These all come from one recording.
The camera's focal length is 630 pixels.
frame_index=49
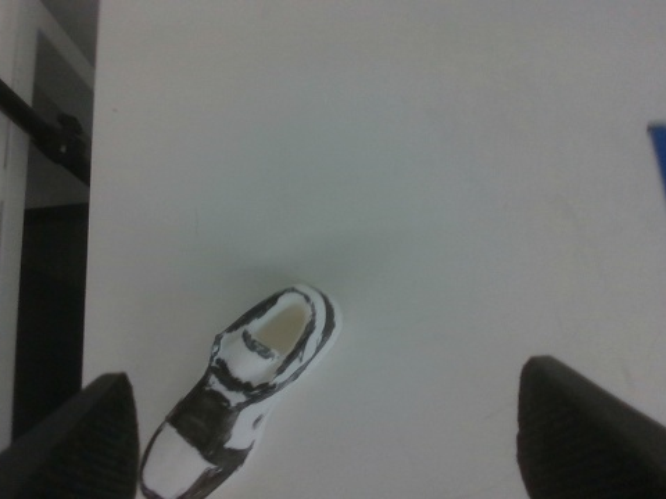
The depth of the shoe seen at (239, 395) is 34 centimetres.
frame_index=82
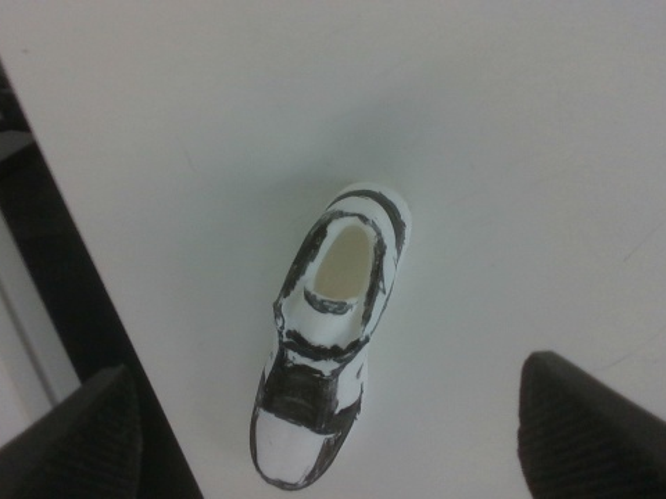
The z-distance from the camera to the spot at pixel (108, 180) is 37 centimetres.
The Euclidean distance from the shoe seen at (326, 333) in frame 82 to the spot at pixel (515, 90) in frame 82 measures 15 centimetres.
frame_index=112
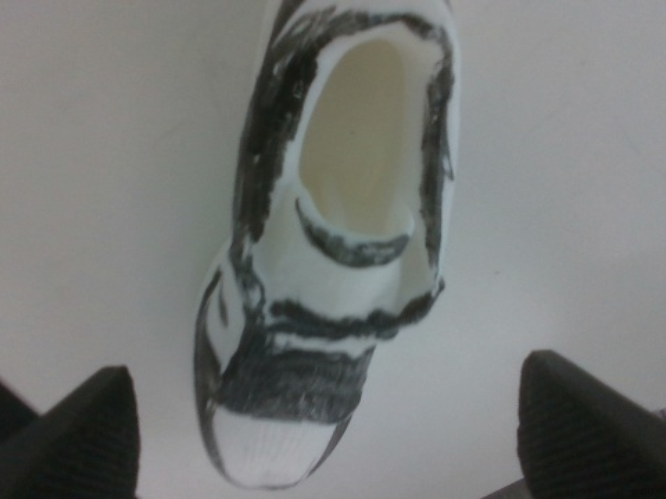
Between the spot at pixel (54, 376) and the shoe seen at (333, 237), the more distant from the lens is the spot at pixel (54, 376).
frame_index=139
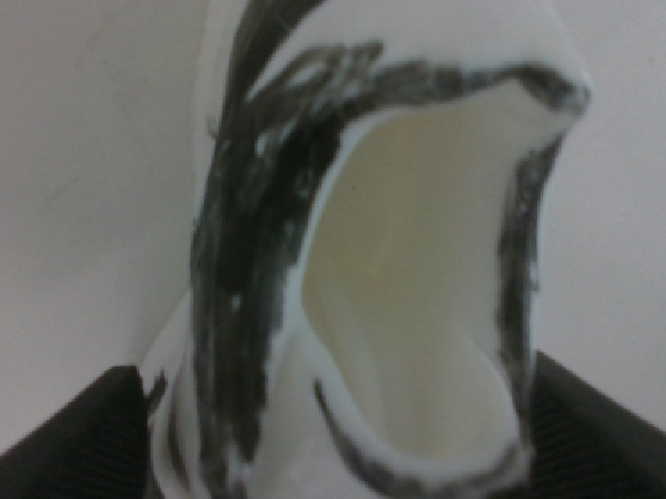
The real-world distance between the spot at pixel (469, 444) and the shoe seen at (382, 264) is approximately 4 centimetres.
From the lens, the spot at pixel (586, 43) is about 11 centimetres away.
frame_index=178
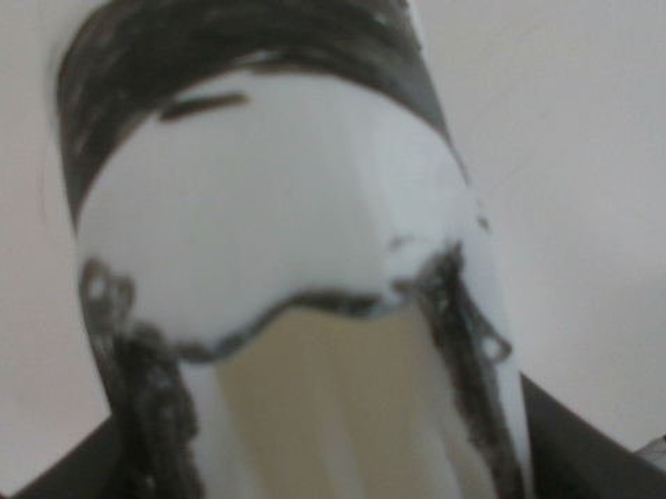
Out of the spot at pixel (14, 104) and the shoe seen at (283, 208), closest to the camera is the shoe seen at (283, 208).
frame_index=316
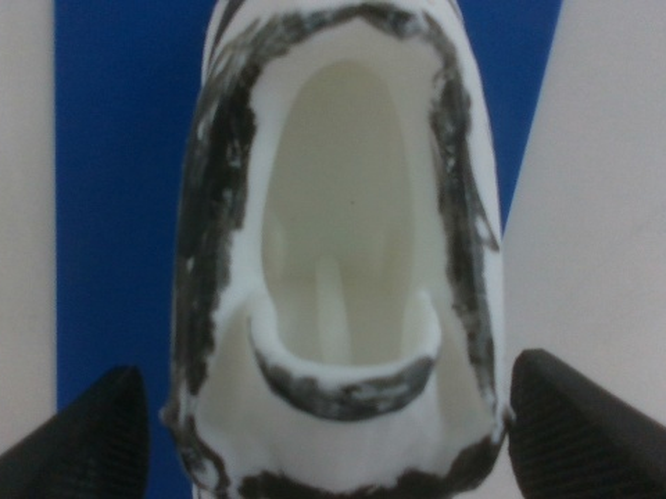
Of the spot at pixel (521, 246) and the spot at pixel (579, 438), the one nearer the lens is the spot at pixel (579, 438).
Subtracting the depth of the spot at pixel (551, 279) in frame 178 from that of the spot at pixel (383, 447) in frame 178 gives -10 centimetres.
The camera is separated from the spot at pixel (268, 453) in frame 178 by 7 centimetres.
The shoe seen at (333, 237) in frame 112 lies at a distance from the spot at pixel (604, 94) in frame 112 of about 10 centimetres.
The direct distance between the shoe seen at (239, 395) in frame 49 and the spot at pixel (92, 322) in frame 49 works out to 15 centimetres.
